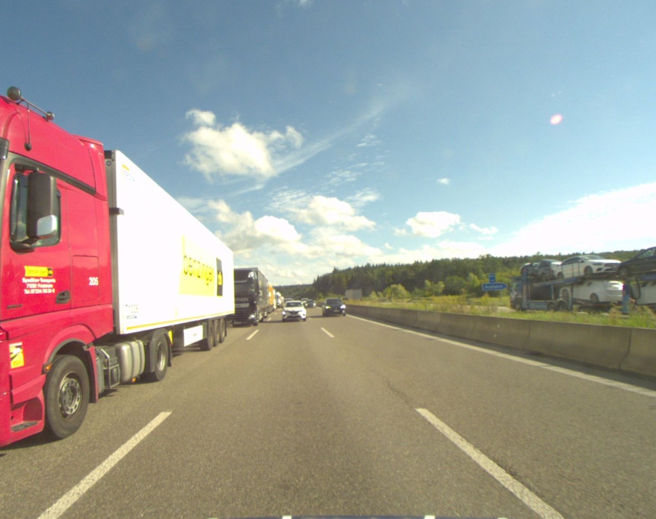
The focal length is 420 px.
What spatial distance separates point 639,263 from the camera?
81.4ft

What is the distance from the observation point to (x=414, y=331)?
66.0ft

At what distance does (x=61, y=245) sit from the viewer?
4.75 metres

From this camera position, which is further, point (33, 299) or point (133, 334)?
point (133, 334)

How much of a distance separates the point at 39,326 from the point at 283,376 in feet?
18.3

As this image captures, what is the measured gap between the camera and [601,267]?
26691mm

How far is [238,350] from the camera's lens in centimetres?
1411

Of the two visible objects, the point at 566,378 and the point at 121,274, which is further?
the point at 566,378

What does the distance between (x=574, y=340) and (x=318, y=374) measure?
6142 mm

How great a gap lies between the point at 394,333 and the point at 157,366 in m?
13.2

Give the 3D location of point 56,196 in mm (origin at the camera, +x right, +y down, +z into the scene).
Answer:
(-3191, -739, 4760)

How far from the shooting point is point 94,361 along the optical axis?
549 centimetres

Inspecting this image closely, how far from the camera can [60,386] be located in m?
4.41

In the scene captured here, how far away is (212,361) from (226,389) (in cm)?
420

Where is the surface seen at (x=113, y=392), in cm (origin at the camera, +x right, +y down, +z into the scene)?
(-334, 204, 608)

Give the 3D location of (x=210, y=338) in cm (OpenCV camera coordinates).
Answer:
(-393, 262, 1348)

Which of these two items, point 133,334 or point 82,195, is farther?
point 133,334

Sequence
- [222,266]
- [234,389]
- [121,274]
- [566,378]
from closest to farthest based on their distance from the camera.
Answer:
[121,274] < [234,389] < [566,378] < [222,266]

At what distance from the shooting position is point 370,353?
1279cm

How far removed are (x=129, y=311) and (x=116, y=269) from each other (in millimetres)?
742

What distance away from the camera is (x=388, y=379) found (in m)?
8.82

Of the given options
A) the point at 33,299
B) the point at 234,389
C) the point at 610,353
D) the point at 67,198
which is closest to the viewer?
the point at 33,299

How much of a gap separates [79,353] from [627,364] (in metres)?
9.83
